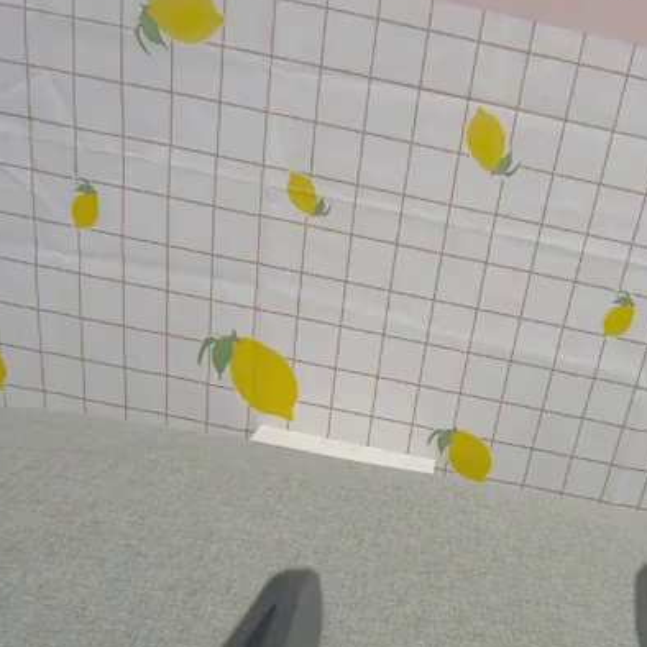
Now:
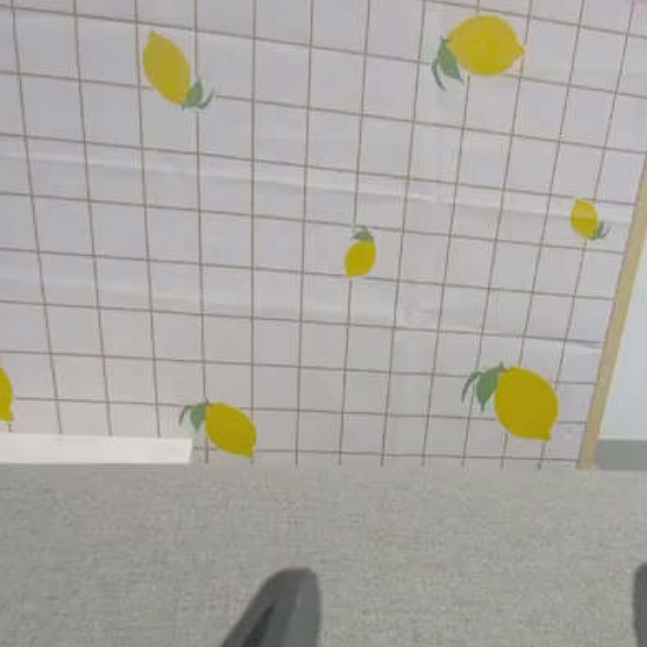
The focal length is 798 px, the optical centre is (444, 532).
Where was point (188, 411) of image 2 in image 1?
[436, 434]
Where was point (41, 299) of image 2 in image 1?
[339, 322]
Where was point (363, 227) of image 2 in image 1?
[627, 293]
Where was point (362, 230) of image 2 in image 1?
[624, 296]
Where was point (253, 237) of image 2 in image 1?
[527, 291]
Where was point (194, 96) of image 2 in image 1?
[504, 165]
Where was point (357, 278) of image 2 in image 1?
[611, 338]
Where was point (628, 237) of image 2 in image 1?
out of view
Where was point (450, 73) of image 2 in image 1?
out of view
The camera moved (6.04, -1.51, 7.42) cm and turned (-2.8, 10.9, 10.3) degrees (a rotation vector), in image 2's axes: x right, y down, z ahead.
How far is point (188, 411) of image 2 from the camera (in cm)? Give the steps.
Same point in image 1: (436, 434)
Lens distortion: small
With the camera's turn undone = (436, 434) rotated by (2.8, -10.9, -10.3) degrees = (260, 409)
Disparity in x = 260 - 188 = 72 px
Pixels from centre = 260 - 444 = -184 px
Depth = (focal length · move right - pixels from centre · move ahead) / disparity = (798 · 6.04 - (-184) · 7.42) / 72 = (4819.92 - (-1365.28)) / 72 = 6185.2 / 72 = 85.9 cm
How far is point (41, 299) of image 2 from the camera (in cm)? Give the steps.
Same point in image 1: (339, 322)
Lens distortion: small
With the camera's turn undone = (339, 322) rotated by (2.8, -10.9, -10.3) degrees = (134, 306)
Disparity in x = 134 - 41 = 93 px
Pixels from centre = 134 - 444 = -310 px
Depth = (focal length · move right - pixels from centre · move ahead) / disparity = (798 · 6.04 - (-310) · 7.42) / 93 = (4819.92 - (-2300.2)) / 93 = 7120.12 / 93 = 76.6 cm
